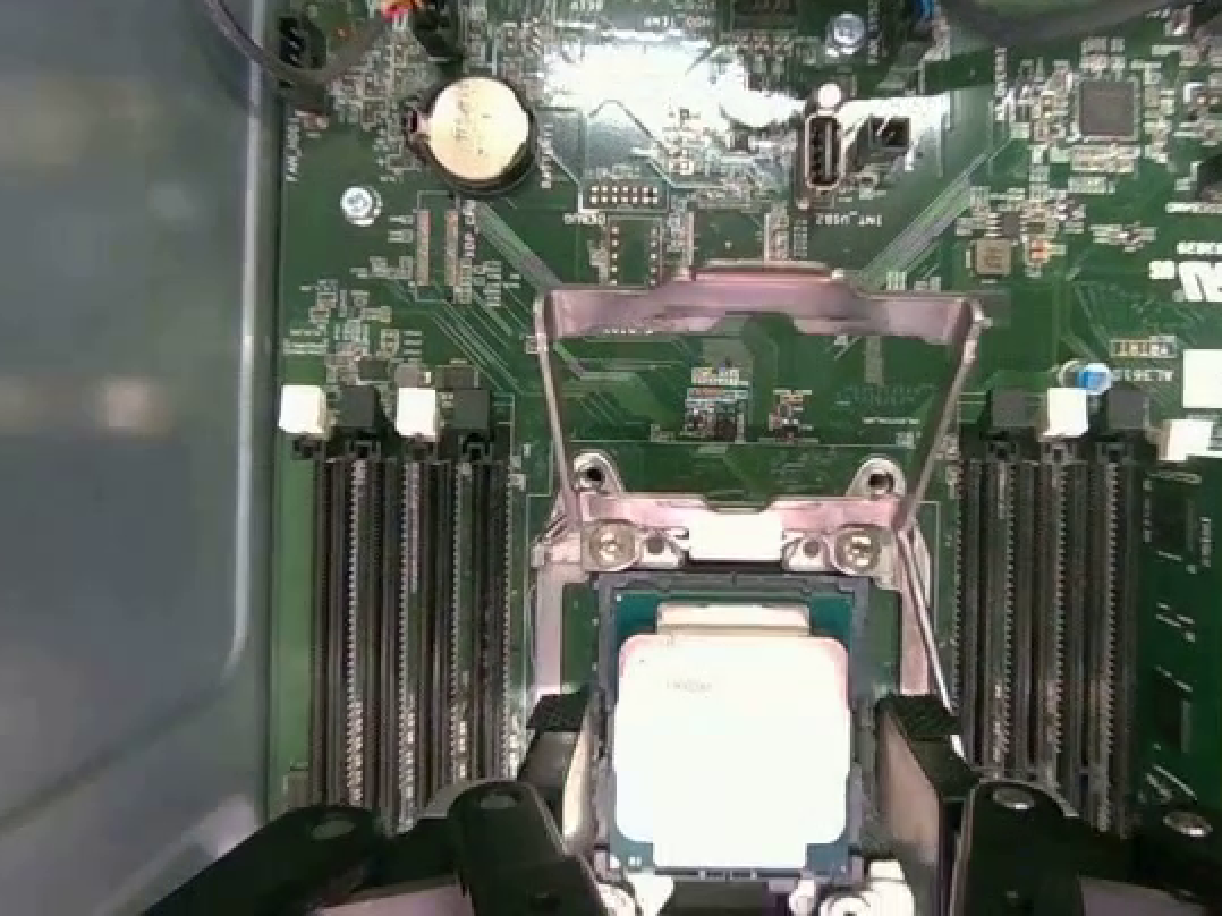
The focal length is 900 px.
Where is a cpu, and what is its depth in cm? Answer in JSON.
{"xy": [733, 747], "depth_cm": 15.6}
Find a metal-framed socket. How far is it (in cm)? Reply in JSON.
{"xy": [747, 540], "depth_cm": 17.0}
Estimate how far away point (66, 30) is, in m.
0.120
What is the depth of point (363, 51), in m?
0.161
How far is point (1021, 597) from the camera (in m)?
0.173
